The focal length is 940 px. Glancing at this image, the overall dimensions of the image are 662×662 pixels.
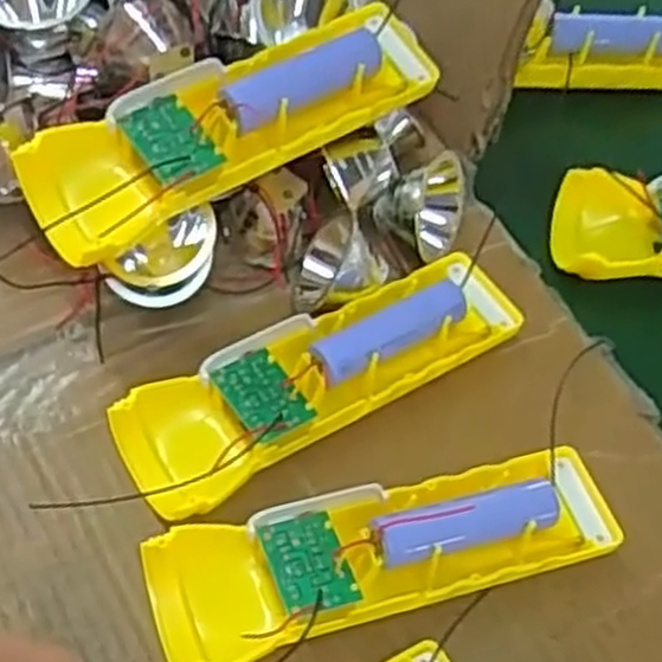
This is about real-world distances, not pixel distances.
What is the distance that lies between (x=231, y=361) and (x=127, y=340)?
54 millimetres

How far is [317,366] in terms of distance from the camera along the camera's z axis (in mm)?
335

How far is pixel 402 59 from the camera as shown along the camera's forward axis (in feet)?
1.21

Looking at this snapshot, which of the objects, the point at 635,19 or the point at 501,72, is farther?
the point at 635,19

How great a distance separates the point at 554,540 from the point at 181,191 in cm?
17.6

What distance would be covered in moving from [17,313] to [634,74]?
300 millimetres

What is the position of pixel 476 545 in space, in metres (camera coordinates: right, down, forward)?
(0.048, 0.072, 0.309)

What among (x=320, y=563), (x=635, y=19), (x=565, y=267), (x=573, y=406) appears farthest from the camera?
(x=635, y=19)

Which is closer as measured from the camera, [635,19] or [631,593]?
[631,593]

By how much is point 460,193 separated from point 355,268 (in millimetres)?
61

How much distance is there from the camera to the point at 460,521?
0.30 metres

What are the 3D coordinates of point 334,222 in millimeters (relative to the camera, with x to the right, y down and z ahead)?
(1, -41, 383)

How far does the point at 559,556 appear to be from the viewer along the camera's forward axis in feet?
1.04

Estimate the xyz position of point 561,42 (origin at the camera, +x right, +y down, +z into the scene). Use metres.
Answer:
(0.104, -0.128, 0.463)

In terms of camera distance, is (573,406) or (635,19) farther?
(635,19)

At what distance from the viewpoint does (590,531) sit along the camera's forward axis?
1.055 ft

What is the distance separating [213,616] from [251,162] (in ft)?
0.52

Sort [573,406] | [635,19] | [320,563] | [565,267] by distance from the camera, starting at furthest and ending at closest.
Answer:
[635,19], [565,267], [573,406], [320,563]

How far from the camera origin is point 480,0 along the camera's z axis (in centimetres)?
37.8

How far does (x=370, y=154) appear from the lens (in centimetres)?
37.8

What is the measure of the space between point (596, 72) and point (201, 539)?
0.951 feet

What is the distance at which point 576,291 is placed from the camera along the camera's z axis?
0.41 meters

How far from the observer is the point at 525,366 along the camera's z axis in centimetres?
36.9
